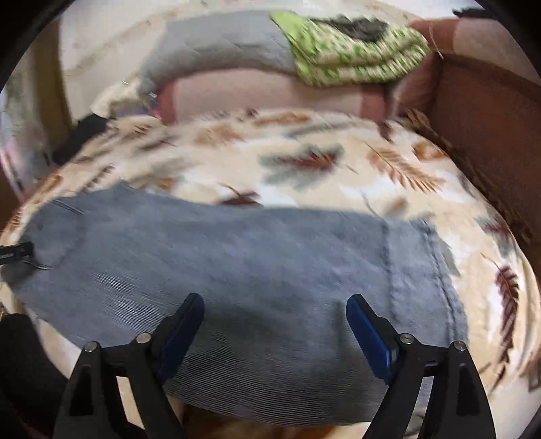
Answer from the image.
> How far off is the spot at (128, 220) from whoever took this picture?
~19.9cm
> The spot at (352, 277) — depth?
~14.9cm
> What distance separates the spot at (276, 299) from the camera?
~14.3cm
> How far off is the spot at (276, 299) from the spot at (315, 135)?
~36.8cm
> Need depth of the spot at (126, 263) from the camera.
~16.1cm
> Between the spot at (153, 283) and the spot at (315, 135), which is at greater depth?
The spot at (315, 135)
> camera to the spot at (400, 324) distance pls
~12.1cm
